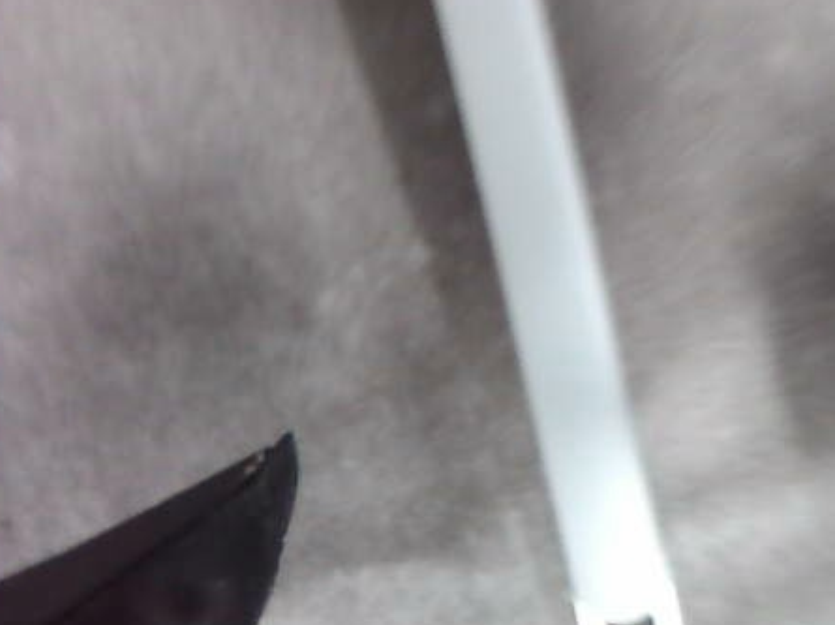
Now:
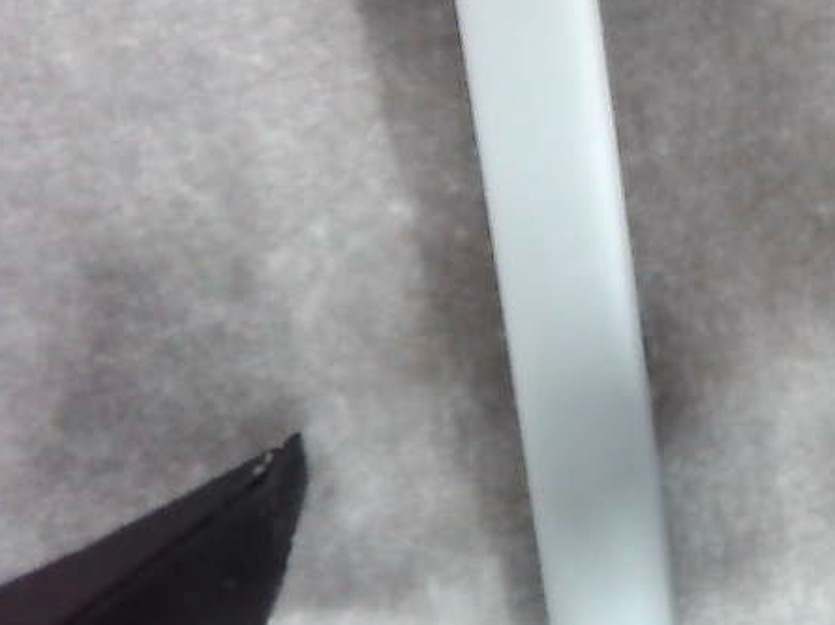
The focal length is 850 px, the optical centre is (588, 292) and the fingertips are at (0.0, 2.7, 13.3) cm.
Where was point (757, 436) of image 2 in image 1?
[703, 400]
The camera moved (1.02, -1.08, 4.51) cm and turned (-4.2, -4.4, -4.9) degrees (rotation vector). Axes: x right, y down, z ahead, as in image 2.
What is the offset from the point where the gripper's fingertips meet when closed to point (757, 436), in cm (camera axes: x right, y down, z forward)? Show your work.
In image 1: (703, 400)
Lens distortion: small
Without the rotation = (703, 400) rotated by (4.2, 4.4, 4.9) degrees = (762, 350)
Parallax in y = 350 − 436 = -86 px
Pixels from centre = 350 − 292 = 58 px
Depth = (focal length × move down − pixels from centre × move ahead) / parallax = (850 × (-1.08) − 58 × 4.51) / (-86) = (-918 − 261.58) / (-86) = -1179.58 / (-86) = 13.7 cm
Right of the camera = (x − centre x) × depth / focal length = (757 − 588) × 13.7 / 850 = 2.7 cm
Down from the camera = (y − centre y) × depth / focal length = (436 − 292) × 13.7 / 850 = 2.3 cm
From the fingertips = (right, down, depth) − fingertips = (2.7, 2.3, 13.7) − (0.0, 2.7, 13.3) = (2.7, -0.4, 0.4) cm
Between the fingers? maybe
